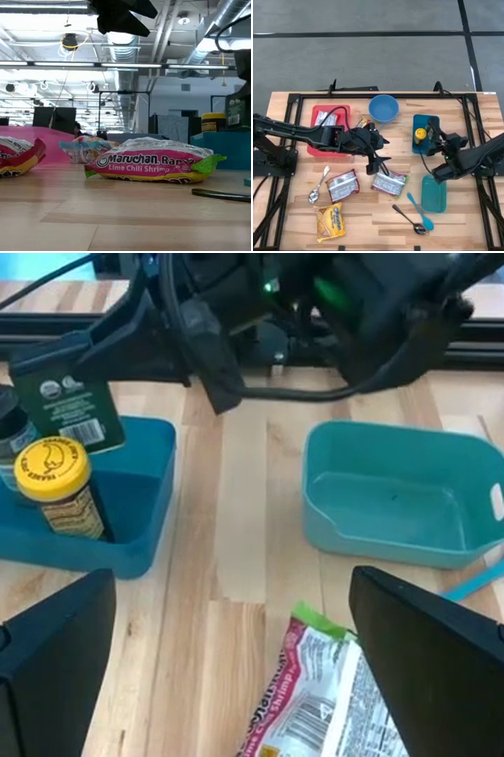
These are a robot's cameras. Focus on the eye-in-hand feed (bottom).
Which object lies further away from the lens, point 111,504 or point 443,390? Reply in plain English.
Point 443,390 lies farther out.
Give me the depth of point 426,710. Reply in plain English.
It's 3.2 in away.
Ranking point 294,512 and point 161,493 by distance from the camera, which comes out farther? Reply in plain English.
The more distant is point 294,512.
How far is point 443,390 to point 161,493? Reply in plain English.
They're about 13.4 in apart.
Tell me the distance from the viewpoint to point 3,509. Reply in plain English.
About 15.5 in.
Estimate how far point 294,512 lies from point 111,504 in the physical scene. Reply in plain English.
About 6.5 in, straight-line.
